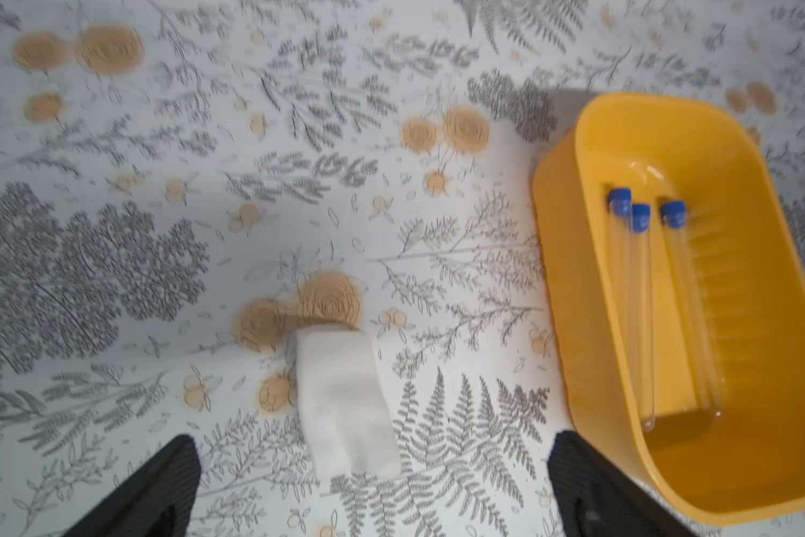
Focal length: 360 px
fingers to the small folded white cloth at column 344, row 402 forward along the gripper's axis (m): 0.09
